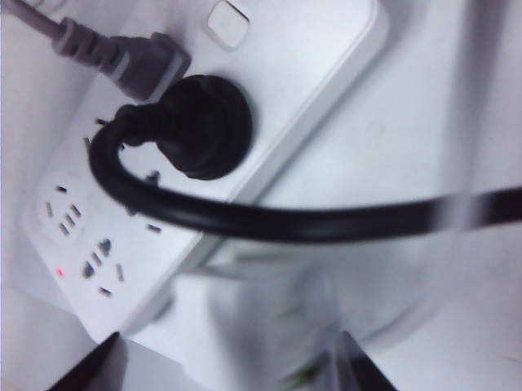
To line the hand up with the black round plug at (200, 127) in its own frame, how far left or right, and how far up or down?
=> Left by 1.5 cm, up by 3.5 cm
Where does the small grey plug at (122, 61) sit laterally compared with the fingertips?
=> Left by 4.3 cm
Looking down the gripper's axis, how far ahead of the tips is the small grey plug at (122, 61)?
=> 7.4 cm
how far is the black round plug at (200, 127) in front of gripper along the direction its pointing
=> 5.8 cm
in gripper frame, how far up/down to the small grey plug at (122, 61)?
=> Up by 5.3 cm
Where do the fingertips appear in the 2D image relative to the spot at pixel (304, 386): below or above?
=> Above
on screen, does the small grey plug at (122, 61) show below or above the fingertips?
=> Above
